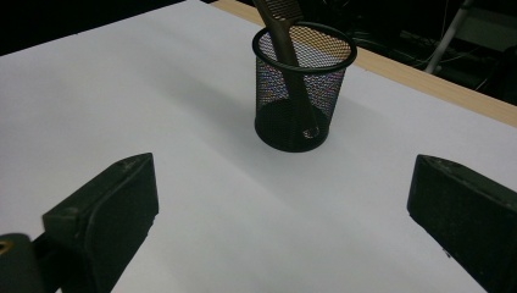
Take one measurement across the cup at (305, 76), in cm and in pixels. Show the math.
Physical span ≈ 12.6 cm
Edges: (304, 22), (307, 150)
Span in the image = √((307 − 304)² + (150 − 22)²) = 128 px
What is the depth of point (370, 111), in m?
0.322
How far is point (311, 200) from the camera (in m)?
0.237
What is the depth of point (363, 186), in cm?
24.8
